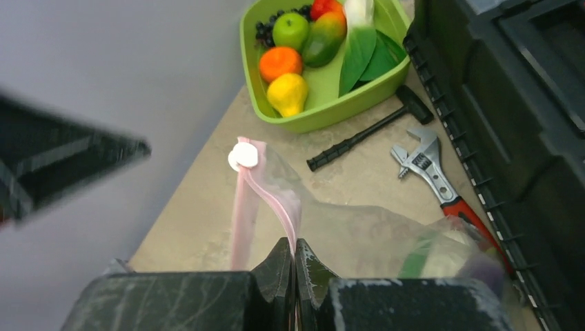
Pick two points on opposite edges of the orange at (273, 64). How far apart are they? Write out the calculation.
Real size: about 8.2 cm
Edges: (259, 68), (300, 57)
Size in the image = sqrt((300 - 259)^2 + (68 - 57)^2) = 42 px
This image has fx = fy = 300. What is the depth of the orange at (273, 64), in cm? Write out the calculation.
Distance from the camera = focal length * real size / size in the image = 300 * 8.2 / 42 = 58.6 cm
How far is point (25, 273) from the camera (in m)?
0.48
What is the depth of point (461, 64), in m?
0.28
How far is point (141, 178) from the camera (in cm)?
58.1
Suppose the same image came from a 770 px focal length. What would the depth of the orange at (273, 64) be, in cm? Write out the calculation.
Distance from the camera = focal length * real size / size in the image = 770 * 8.2 / 42 = 150.3 cm
